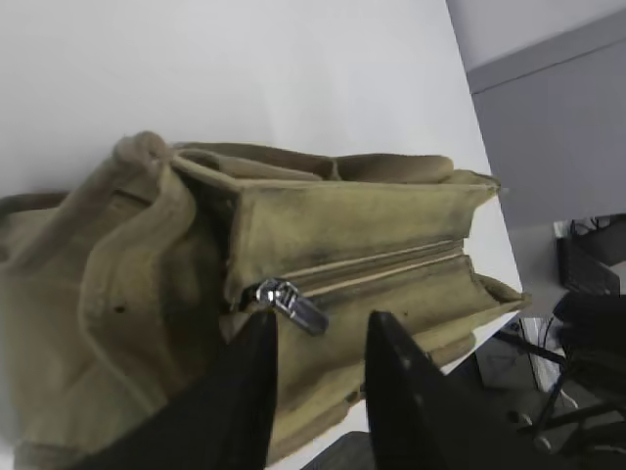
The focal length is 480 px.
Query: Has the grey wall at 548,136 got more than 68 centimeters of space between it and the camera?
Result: yes
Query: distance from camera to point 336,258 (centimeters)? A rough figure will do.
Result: 19 centimeters
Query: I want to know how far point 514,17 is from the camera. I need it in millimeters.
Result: 666 millimeters
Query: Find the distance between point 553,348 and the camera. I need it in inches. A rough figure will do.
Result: 65 inches
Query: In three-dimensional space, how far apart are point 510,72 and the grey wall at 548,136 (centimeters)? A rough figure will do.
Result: 17 centimeters
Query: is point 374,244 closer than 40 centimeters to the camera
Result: yes
